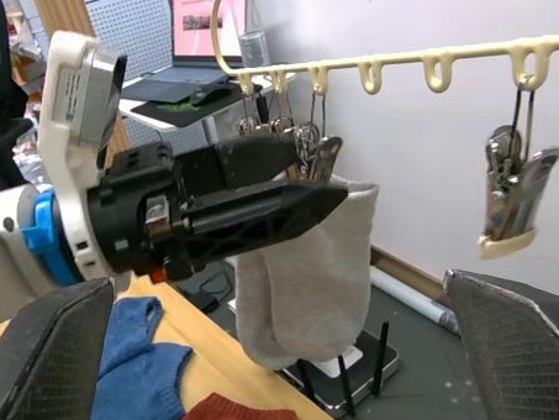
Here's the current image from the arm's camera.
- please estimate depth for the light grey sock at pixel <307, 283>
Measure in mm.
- roughly 322 millimeters
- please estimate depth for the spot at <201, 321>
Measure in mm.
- roughly 473 millimeters
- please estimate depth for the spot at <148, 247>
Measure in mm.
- roughly 210 millimeters
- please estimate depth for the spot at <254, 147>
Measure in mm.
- roughly 265 millimeters
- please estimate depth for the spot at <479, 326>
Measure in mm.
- roughly 95 millimeters
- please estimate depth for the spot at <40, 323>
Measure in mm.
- roughly 72 millimeters
